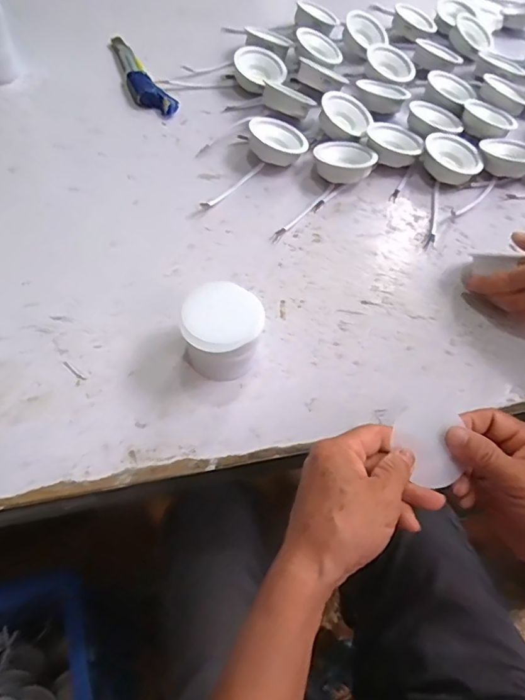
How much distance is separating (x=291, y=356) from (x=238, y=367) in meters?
0.049

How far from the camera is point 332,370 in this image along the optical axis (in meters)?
0.444

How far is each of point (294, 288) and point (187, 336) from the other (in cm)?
15.6

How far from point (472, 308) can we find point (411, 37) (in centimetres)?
52.8

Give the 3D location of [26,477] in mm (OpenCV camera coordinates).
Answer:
(-179, 97, 374)

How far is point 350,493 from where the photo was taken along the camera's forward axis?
288mm

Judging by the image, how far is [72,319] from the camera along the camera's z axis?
455 millimetres

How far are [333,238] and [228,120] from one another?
0.764 ft

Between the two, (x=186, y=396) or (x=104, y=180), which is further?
(x=104, y=180)

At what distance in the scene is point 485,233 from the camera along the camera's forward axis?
1.828 feet

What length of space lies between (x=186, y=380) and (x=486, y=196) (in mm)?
427

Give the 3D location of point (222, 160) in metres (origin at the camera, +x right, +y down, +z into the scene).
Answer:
(-0.048, -0.230, 0.596)

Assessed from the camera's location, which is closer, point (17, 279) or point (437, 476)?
point (437, 476)

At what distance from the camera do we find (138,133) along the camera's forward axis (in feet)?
2.019

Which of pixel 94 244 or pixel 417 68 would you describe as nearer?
pixel 94 244

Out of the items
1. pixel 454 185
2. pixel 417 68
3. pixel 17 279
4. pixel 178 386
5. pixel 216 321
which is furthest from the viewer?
pixel 417 68

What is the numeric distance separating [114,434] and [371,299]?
274mm

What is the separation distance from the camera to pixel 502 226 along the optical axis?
0.563 meters

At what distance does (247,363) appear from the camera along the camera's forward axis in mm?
440

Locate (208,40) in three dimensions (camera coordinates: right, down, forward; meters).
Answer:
(-0.082, -0.470, 0.747)

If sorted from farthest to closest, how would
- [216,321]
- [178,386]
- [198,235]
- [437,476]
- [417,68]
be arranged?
1. [417,68]
2. [198,235]
3. [178,386]
4. [216,321]
5. [437,476]

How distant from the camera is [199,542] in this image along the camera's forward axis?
49.9 cm

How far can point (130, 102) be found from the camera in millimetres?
643
